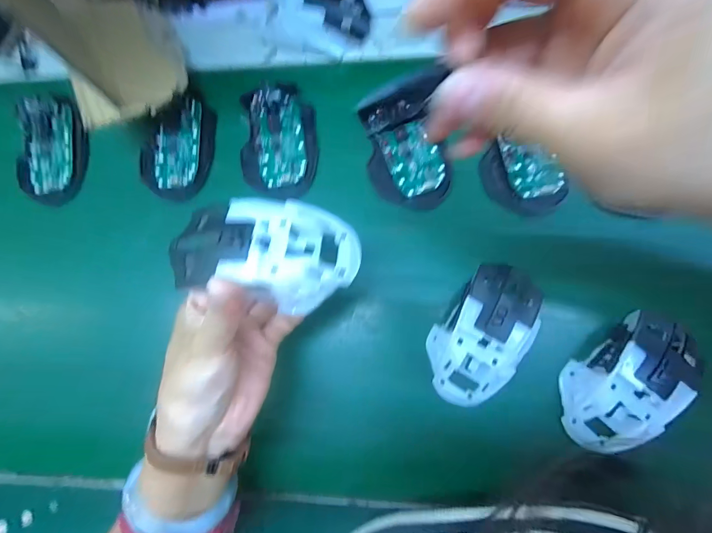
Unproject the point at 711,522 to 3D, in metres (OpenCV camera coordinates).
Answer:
(0.315, 0.227, 0.298)

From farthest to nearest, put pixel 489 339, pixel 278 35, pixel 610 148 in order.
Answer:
pixel 278 35 → pixel 489 339 → pixel 610 148

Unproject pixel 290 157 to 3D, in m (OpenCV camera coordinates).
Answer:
(-0.062, -0.104, 0.322)

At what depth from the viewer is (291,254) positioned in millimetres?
191

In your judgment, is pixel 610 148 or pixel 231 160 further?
pixel 231 160

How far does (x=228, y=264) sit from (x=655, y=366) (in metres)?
0.295

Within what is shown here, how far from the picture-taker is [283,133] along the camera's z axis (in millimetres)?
325

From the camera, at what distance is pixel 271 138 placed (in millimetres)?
324

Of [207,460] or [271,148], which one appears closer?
[207,460]

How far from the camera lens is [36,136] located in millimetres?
345

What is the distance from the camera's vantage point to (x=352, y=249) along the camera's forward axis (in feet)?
0.688

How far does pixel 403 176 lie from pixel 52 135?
1.203 feet

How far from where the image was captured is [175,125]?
0.336 meters

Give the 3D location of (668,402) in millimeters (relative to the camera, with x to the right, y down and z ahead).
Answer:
(216, 94, 232)

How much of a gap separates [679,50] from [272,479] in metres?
0.353

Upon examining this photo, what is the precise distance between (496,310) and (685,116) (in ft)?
0.585

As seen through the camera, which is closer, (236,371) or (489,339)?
(236,371)

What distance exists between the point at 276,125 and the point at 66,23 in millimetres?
239

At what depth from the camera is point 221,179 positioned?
33.3 centimetres

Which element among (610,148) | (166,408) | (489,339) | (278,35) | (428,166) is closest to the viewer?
(610,148)

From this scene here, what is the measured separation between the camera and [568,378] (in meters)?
0.269

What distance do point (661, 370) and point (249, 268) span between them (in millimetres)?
285

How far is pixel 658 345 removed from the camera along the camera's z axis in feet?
0.797
